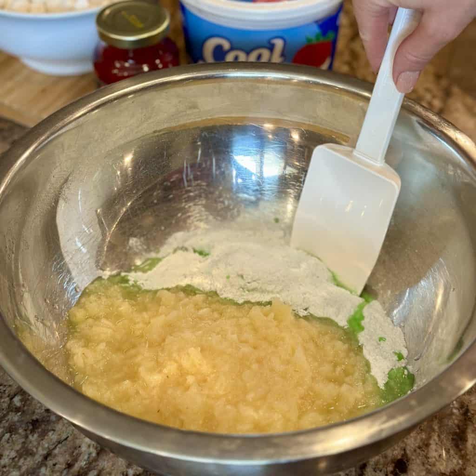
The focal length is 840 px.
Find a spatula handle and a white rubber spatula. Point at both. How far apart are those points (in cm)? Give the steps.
Spatula handle: pixel (385, 95), depth ≈ 59.8 cm
White rubber spatula: pixel (355, 181), depth ≈ 64.4 cm
Gap in the image plane ≈ 6.0 cm
Depth gap = 64.4 − 59.8 = 4.6 cm
Straight-line distance = √(gap in the image plane² + depth gap²) = √(6.0² + 4.6²) = 7.6 cm
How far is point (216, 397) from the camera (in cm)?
57.2
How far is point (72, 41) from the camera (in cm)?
76.7
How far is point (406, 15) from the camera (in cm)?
56.2
